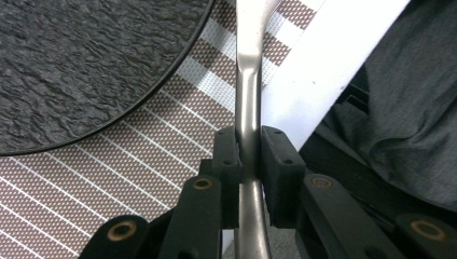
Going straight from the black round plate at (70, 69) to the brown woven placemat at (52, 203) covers 75 mm.
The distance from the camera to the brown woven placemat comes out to 127 mm.
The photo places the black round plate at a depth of 109 mm.
